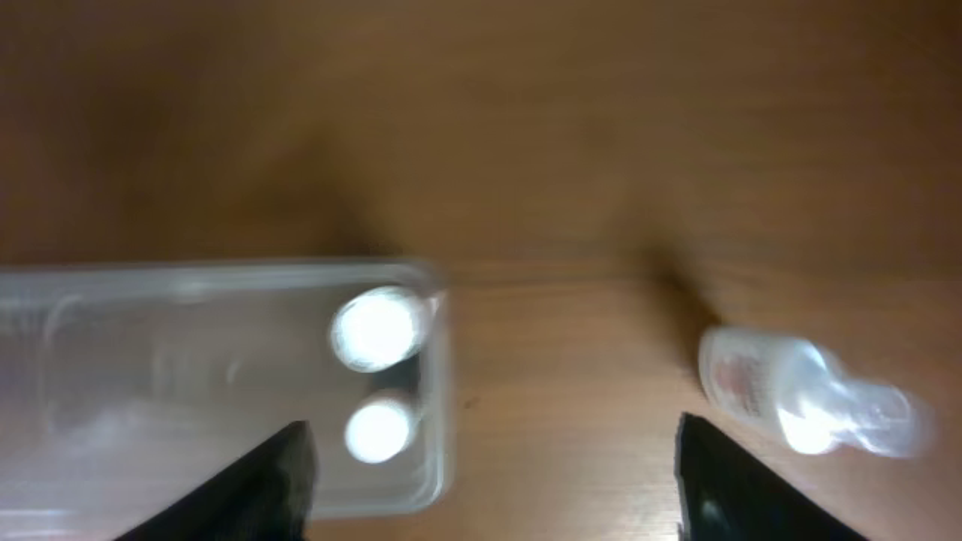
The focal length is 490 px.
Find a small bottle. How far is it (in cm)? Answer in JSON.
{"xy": [776, 382], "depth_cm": 26.2}
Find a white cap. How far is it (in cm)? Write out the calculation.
Pixel: (382, 423)
Edge pixels: (354, 456), (408, 402)
Span in the image = √((408 − 354)² + (456 − 402)²) = 76 px
Physical span ≈ 3.6 cm
Distance from the camera = focal length × physical span ÷ span in the image = 490 × 3.6 ÷ 76 = 23.2 cm
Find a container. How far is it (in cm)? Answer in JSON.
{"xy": [169, 359], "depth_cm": 35.7}
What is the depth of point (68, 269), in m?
0.36
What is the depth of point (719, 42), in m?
0.36
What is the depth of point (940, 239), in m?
0.35
